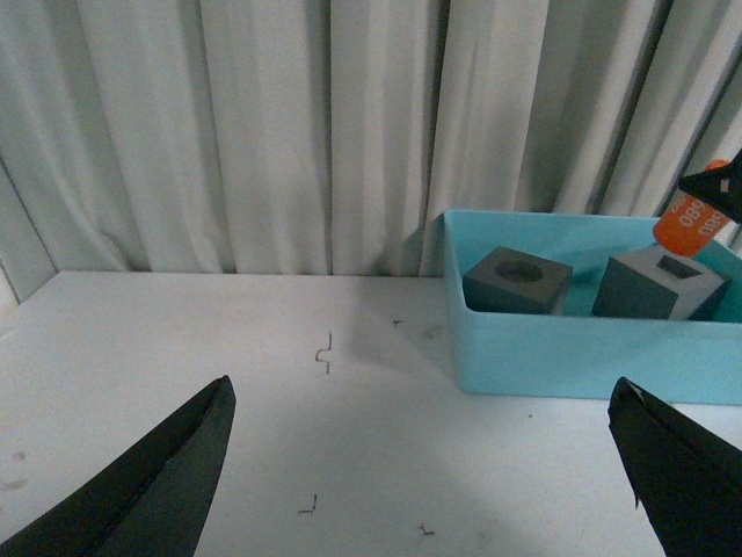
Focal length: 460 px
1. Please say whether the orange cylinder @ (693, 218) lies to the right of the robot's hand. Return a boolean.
True
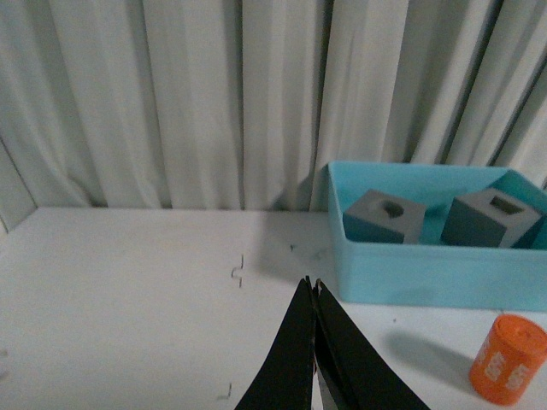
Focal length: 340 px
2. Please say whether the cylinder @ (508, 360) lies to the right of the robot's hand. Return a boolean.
True
